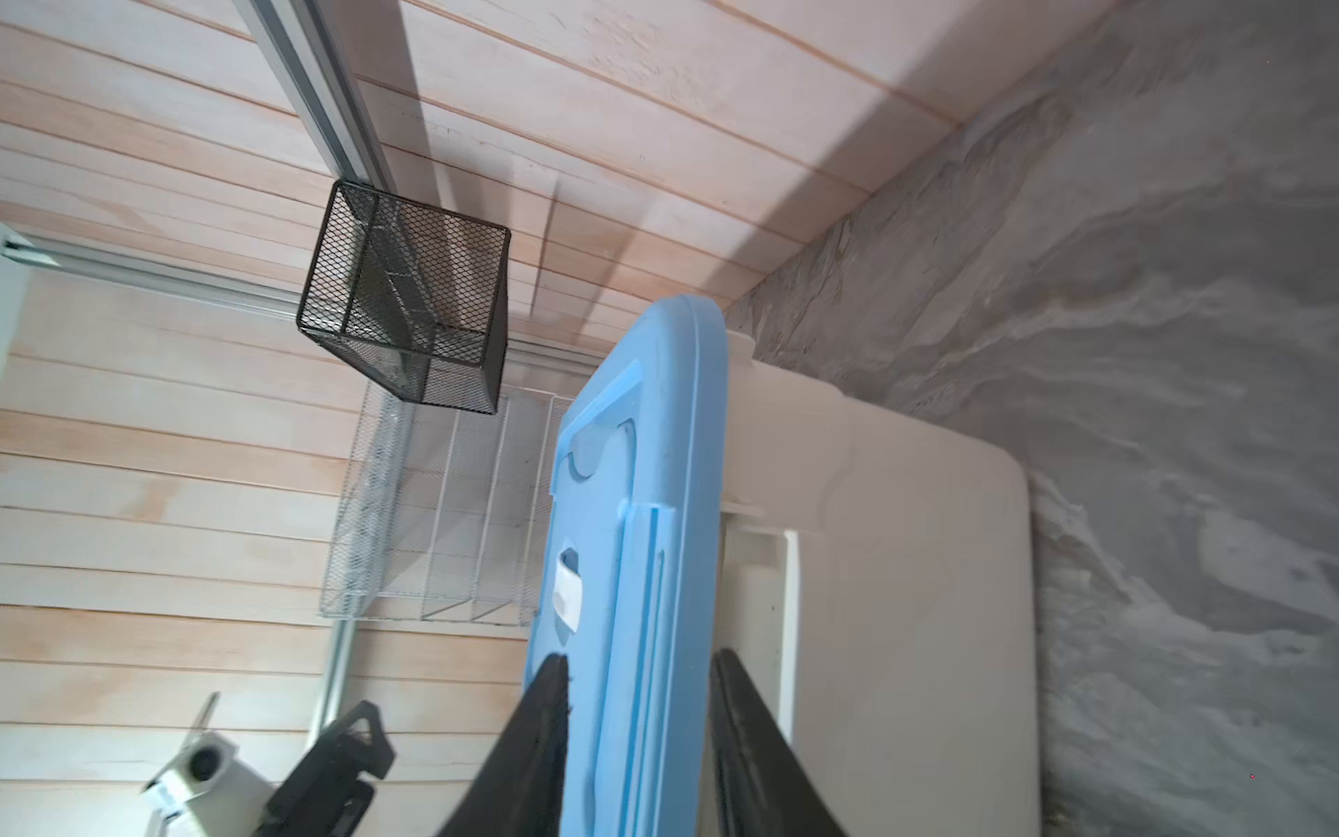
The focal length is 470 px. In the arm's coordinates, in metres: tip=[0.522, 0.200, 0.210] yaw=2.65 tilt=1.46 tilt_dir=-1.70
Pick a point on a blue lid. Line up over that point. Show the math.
Blue lid: pixel (634, 667)
Going straight down, the gripper lands at: (1244, 727)
Gap right in the image ≈ -0.041 m
Gap up in the image ≈ 0.013 m
Image right, in the arm's axes = (cos(yaw), sin(yaw)) = (cos(2.65), sin(2.65)) = (-0.882, 0.472)
Image up, in the arm's axes = (-sin(yaw), cos(yaw)) = (-0.472, -0.882)
Move = gap right × image right + gap up × image up = -0.041 × (-0.882, 0.472) + 0.013 × (-0.472, -0.882) = (0.030, -0.031) m
Target = tip + move = (0.522, 0.200) + (0.030, -0.031) = (0.552, 0.169) m
Length of the move = √(0.030² + (-0.031)²) = 0.043 m
Lined up before the move (within 0.02 m)? 0.043 ≥ 0.02, so no
